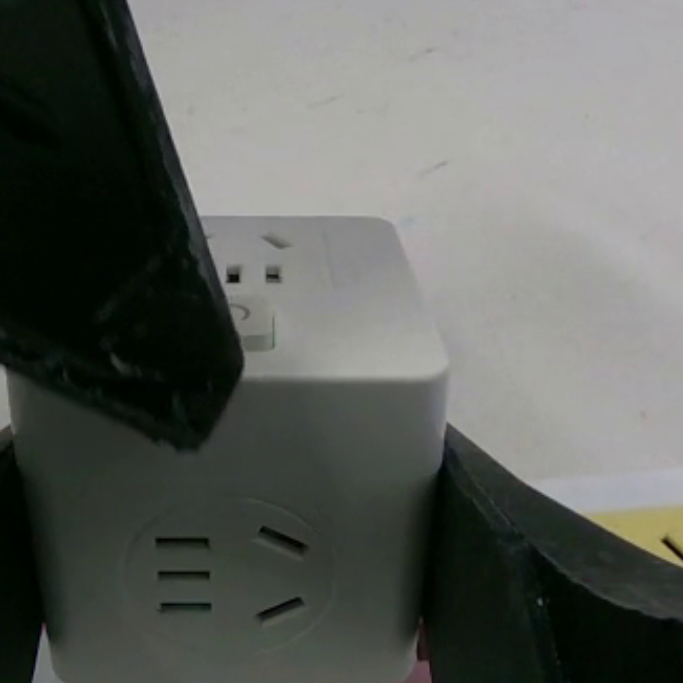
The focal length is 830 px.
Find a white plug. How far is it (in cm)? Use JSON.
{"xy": [254, 560], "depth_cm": 11.1}
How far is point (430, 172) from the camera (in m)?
0.284
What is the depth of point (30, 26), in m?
0.074
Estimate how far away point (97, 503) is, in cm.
10.8
